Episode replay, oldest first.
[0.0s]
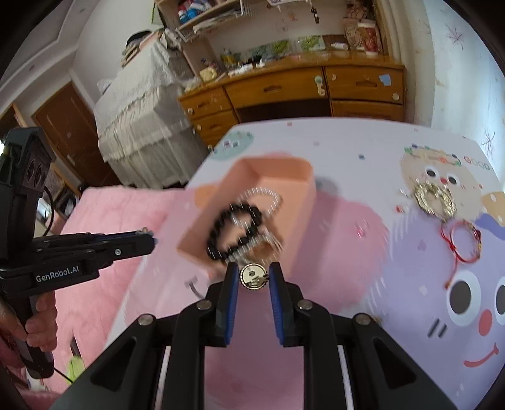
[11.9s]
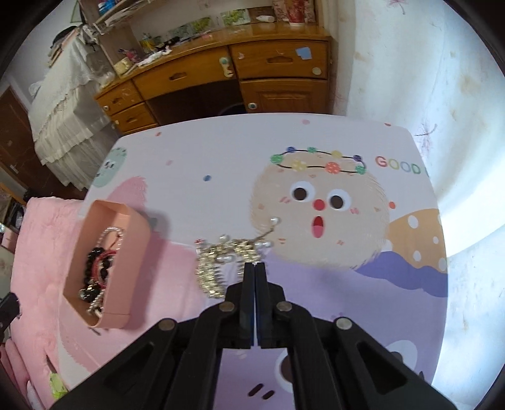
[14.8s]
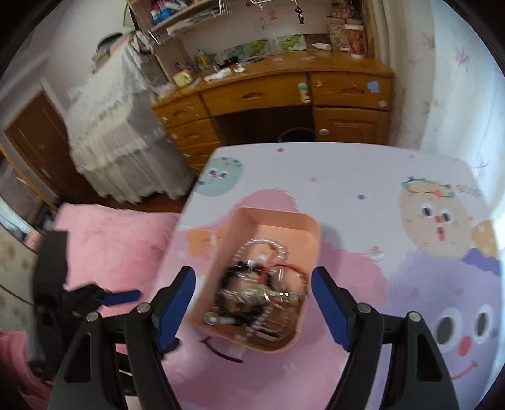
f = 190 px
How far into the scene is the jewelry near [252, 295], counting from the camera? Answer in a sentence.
The jewelry near [252, 295] sits about 22.1cm away.

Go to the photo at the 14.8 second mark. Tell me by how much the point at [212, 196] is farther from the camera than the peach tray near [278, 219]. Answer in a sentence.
My estimate is 10.1cm.

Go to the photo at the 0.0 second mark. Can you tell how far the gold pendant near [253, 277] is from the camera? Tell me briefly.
Roughly 12.3cm.

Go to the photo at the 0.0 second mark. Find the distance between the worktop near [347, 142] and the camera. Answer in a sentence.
It's 30.5cm away.

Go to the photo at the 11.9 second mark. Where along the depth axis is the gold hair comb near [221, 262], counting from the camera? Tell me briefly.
20.7cm or so.

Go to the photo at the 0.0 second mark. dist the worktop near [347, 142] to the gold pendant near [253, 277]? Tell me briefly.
30.6cm

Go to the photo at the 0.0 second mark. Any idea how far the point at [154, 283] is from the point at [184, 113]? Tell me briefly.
Roughly 120.0cm in a straight line.

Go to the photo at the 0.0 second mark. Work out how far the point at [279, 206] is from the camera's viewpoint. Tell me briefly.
About 26.8cm from the camera.

